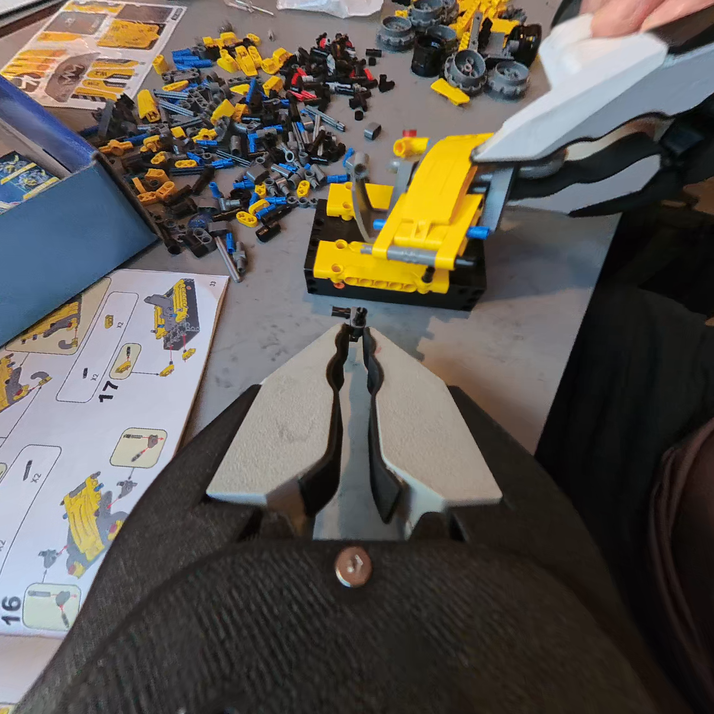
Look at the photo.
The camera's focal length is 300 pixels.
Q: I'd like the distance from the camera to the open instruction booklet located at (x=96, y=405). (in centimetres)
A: 15.5cm.
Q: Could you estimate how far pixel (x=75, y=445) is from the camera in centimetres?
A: 14.5cm.
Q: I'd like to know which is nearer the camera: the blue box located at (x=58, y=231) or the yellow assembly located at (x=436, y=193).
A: The yellow assembly.
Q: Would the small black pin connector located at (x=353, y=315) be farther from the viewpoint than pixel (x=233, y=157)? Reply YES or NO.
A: NO.
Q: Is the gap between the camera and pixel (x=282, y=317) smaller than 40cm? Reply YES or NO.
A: YES.
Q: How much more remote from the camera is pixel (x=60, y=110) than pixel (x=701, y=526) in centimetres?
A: 4.1cm.
